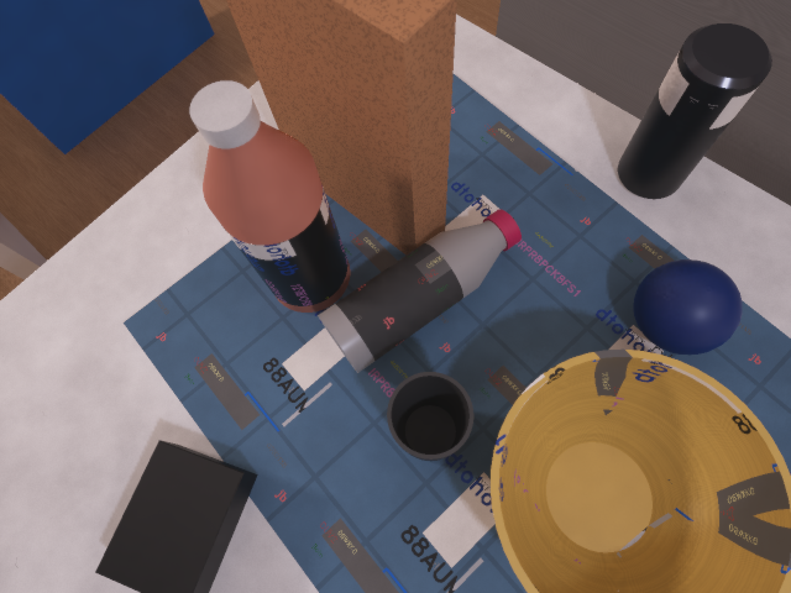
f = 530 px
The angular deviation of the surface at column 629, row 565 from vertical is 43°.
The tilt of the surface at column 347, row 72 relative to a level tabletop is 90°.
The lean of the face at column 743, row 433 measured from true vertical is 10°.
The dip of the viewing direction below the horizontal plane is 68°.
